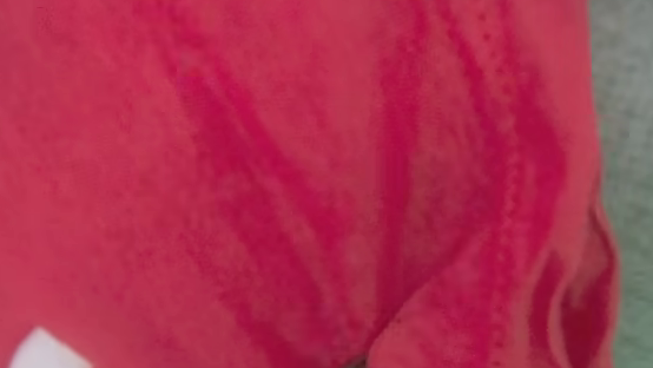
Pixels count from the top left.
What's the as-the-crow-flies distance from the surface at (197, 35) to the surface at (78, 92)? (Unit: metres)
0.022
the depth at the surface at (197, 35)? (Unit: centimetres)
10.0
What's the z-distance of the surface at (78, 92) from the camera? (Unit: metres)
0.102
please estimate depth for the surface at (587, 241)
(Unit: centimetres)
8.4
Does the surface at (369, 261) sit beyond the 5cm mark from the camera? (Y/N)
Y
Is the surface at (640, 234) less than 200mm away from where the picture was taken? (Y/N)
Y
